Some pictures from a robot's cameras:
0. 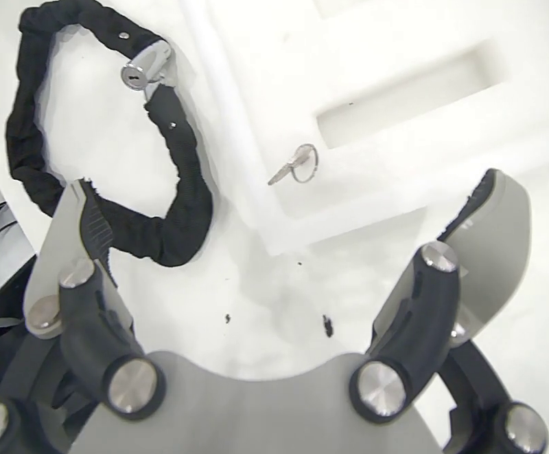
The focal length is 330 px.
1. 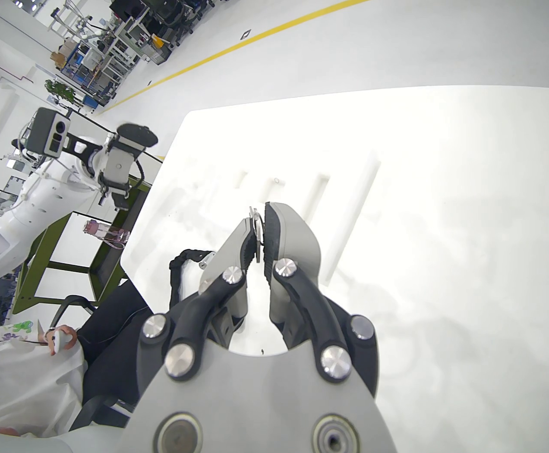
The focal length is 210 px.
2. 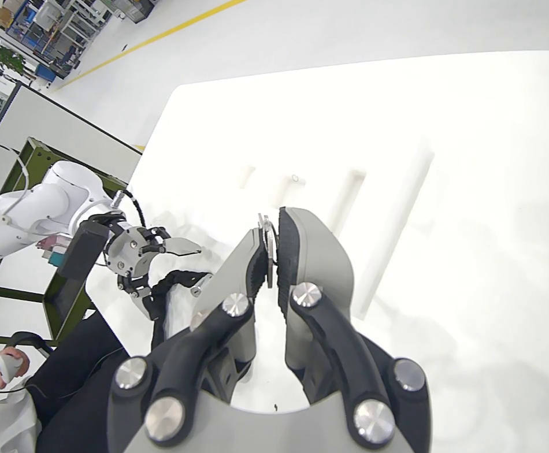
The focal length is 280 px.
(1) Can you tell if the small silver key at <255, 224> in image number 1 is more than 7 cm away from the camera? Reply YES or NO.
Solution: YES
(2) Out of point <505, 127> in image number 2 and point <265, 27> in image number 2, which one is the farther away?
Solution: Point <265, 27> in image number 2
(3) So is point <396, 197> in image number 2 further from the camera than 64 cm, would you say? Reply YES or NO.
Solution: NO
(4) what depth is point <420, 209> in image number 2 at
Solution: Roughly 28.9 cm
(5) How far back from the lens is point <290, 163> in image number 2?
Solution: Roughly 37.6 cm
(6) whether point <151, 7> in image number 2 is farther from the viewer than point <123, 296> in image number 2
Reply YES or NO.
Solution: YES
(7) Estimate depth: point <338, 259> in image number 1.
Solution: Roughly 30.3 cm
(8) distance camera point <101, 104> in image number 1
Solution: Roughly 462.7 cm
